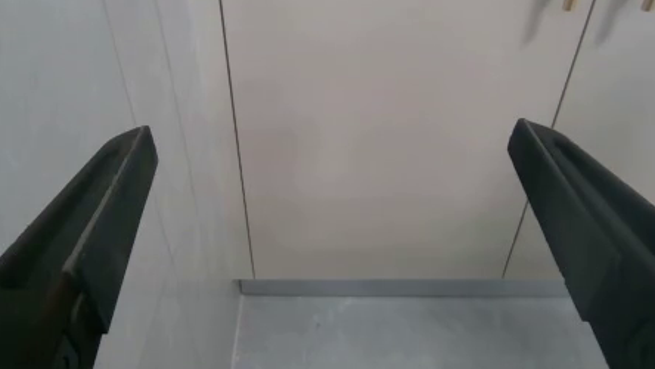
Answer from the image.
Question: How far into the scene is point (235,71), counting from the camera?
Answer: 21.3 in

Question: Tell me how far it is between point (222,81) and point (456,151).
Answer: 12.3 in

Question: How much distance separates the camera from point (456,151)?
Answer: 24.9 in

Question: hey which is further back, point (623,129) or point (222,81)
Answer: Point (623,129)

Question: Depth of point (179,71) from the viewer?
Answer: 17.2 in

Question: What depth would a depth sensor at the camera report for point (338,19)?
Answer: 20.0 in

